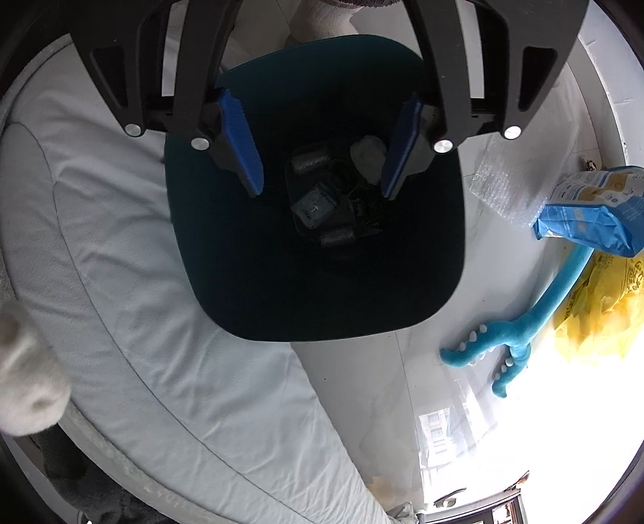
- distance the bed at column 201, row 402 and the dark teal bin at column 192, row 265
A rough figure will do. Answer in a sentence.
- I'd say 11 cm.
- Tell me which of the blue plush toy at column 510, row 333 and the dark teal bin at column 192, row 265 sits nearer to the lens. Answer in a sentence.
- The dark teal bin is nearer.
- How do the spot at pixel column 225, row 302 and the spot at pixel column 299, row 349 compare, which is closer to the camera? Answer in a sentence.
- The spot at pixel column 225, row 302 is the nearer one.
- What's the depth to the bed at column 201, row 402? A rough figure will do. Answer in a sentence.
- I'd estimate 15 cm.
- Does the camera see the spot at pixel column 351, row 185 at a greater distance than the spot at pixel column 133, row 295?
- yes
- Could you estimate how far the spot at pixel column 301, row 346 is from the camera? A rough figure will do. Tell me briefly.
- Maybe 53 cm.
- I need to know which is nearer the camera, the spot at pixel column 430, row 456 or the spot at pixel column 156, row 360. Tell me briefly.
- the spot at pixel column 156, row 360
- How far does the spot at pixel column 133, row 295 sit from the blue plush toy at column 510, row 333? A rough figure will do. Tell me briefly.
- 61 cm or so.
